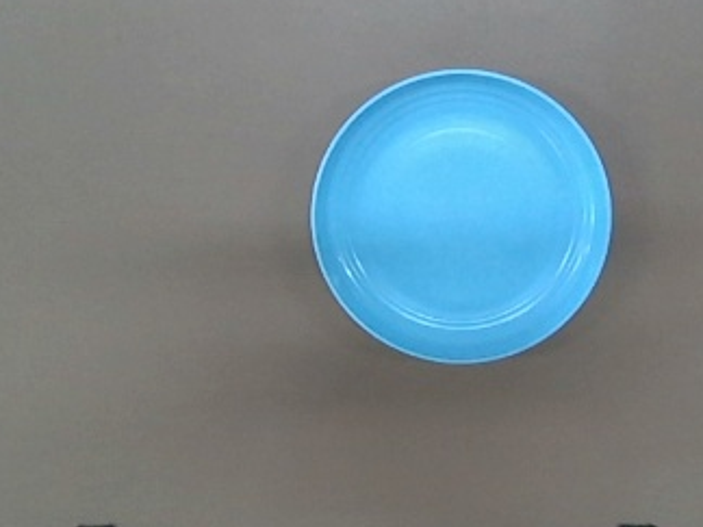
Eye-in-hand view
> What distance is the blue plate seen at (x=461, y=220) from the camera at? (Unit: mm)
567
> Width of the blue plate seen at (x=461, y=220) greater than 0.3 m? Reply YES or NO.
NO
